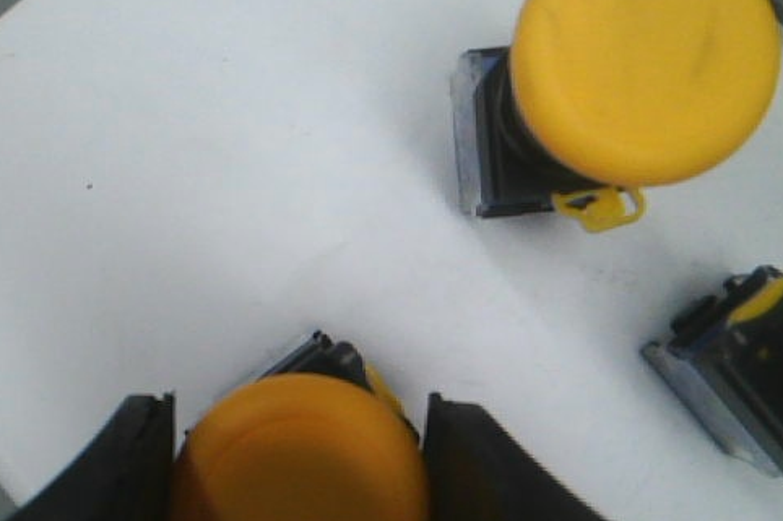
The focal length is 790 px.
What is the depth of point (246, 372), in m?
0.187
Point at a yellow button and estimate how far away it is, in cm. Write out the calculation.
Location: (645, 54)
Edges: (512, 78), (778, 34)
Apparent span = √((778 - 512)² + (78 - 34)²) = 270 px
Actual span ≈ 3.8 cm
Depth = focal length × actual span / apparent span = 790 × 3.8 / 270 = 11.1 cm
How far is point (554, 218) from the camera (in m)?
0.187
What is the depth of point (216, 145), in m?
0.188
